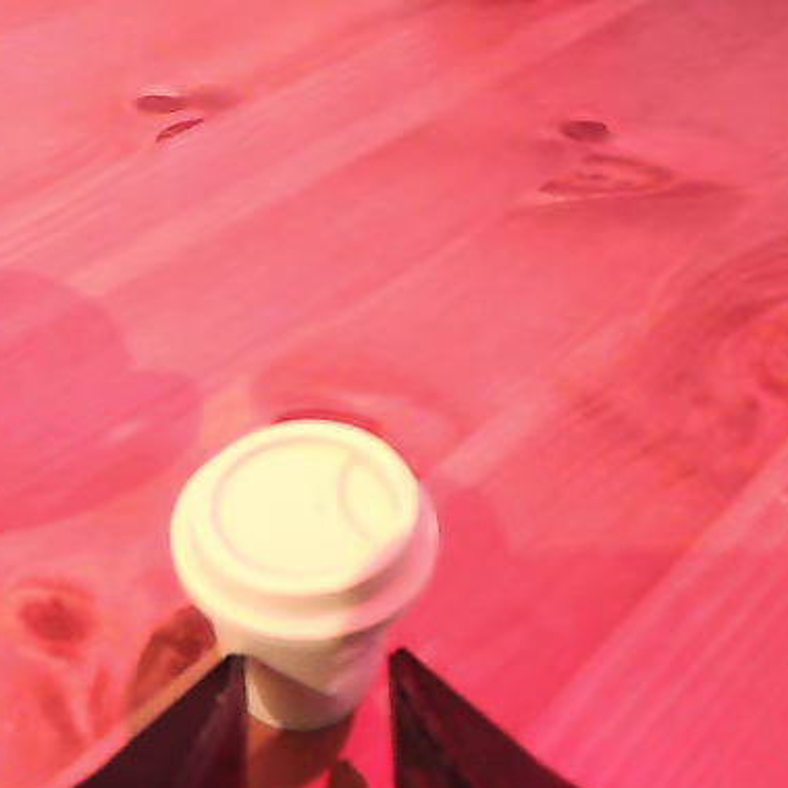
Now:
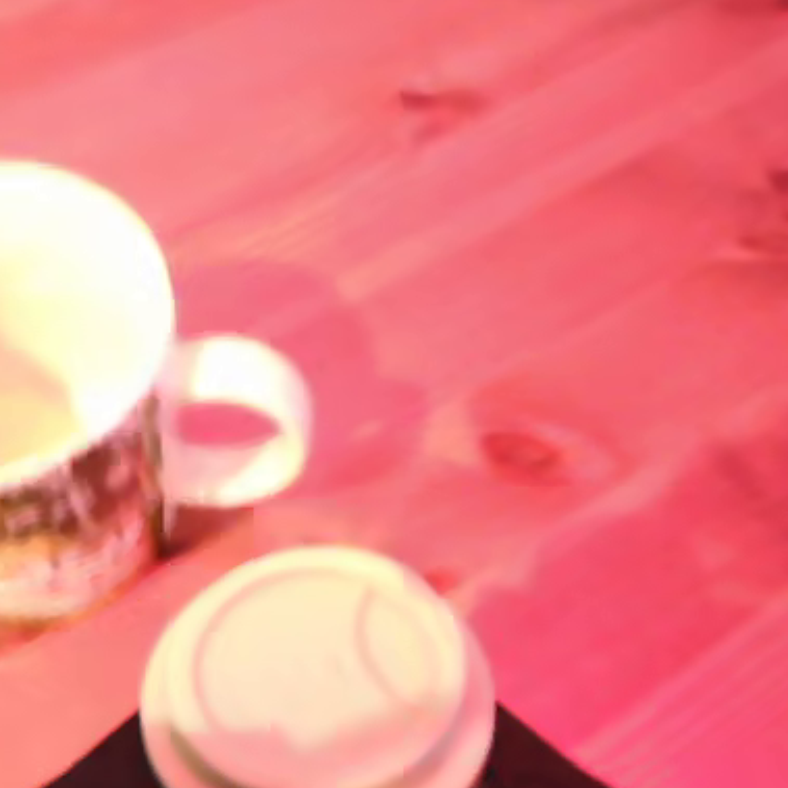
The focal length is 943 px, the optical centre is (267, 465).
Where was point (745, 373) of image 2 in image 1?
[583, 308]
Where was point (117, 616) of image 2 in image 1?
out of view
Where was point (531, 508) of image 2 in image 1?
hidden
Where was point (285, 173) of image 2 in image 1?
[4, 183]
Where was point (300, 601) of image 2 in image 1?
moved
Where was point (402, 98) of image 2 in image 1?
[140, 103]
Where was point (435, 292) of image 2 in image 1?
[198, 275]
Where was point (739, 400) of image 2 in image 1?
[584, 336]
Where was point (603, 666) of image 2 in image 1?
[484, 676]
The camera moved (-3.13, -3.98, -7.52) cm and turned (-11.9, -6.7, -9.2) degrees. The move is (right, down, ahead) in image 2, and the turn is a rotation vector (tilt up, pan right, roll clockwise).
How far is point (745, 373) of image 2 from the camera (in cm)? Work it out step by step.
Match in image 1: (583, 308)
Lens distortion: small
Corrected for the turn = (583, 308) rotated by (11.9, 6.7, 9.2) degrees = (773, 153)
Parallax in y = 153 - 373 = -220 px
Pixels from centre = 153 - 465 = -312 px
Depth = (focal length * move down - pixels from centre * move ahead) / parallax = (943 * (-3.98) - (-312) * (-7.52)) / (-220) = (-3753.14 - 2346.24) / (-220) = -6099.38 / (-220) = 27.7 cm
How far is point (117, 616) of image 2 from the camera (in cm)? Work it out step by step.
Match in image 1: out of view, so can't triangulate
Depth ≈ 23.7 cm
